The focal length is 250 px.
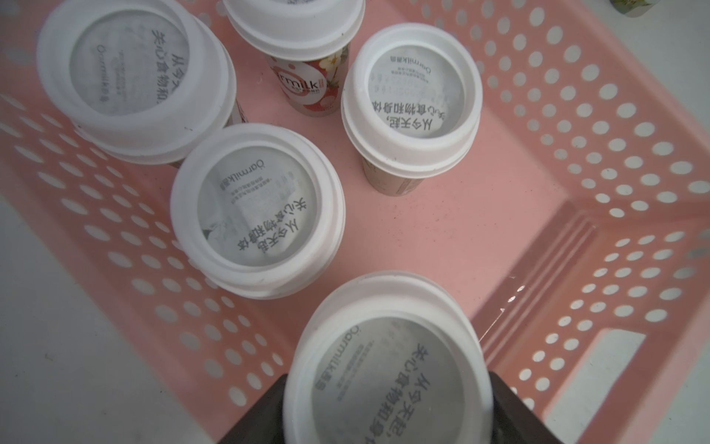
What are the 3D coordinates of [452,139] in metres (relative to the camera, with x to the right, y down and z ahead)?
(0.039, -0.047, 0.127)

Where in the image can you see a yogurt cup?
[387,357]

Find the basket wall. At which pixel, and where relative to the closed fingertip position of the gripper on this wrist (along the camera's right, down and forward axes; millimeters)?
(161, 276), offset (-106, -32, 27)

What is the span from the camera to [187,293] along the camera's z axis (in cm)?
12.9

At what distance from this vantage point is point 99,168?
0.459 feet

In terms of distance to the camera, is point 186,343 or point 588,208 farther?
point 588,208

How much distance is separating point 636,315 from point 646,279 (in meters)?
0.029

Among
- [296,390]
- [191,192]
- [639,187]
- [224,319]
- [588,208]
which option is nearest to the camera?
[296,390]

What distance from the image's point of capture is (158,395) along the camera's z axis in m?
0.158

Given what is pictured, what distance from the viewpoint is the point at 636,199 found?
0.172 meters

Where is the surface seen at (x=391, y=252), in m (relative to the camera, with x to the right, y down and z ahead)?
(0.012, 0.011, 0.186)

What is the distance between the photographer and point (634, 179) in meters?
0.166

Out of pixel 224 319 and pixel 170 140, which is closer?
pixel 170 140

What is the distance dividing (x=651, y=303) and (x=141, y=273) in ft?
0.878

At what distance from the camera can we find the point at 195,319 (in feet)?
0.401

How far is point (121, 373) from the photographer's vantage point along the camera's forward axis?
0.158m

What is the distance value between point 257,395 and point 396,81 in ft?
0.539

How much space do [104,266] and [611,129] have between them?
0.280 metres

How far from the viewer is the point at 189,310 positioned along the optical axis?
12.3 centimetres
